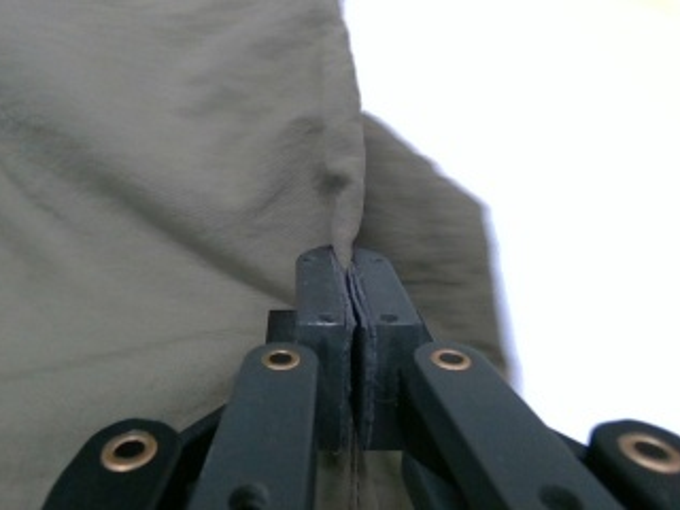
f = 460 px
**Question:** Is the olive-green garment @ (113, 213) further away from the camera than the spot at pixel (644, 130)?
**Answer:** nope

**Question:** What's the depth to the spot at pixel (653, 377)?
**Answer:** 5.9 in

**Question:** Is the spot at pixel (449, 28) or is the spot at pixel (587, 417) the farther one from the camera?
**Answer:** the spot at pixel (449, 28)

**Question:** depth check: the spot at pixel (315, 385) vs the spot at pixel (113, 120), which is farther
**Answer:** the spot at pixel (113, 120)

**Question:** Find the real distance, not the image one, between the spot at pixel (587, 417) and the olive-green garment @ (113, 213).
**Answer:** 6.6 in

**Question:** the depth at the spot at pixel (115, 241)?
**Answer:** 6.1 in

